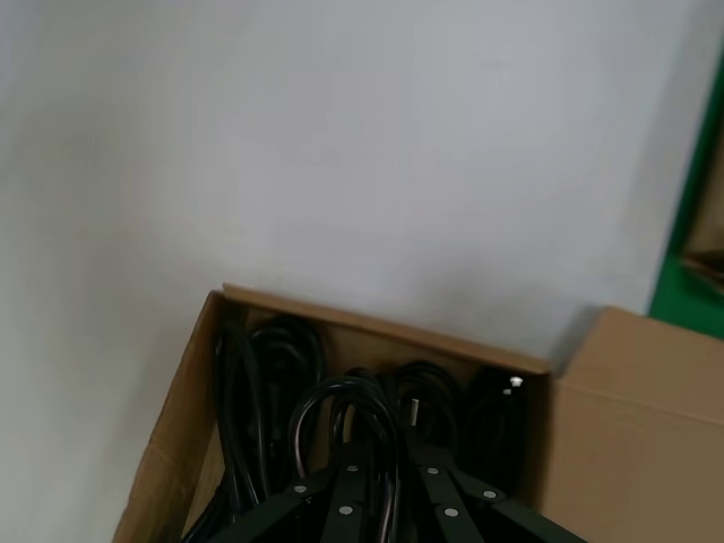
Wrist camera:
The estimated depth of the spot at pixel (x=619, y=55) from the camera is 12.1 inches.
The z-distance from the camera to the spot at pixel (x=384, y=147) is 12.1 inches.
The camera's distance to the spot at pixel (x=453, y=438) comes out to 9.5 inches.
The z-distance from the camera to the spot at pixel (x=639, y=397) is 9.8 inches.
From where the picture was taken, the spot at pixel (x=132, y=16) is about 13.0 inches away.
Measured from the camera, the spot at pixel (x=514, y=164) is 11.9 inches away.
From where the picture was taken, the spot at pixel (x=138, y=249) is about 12.0 inches away.
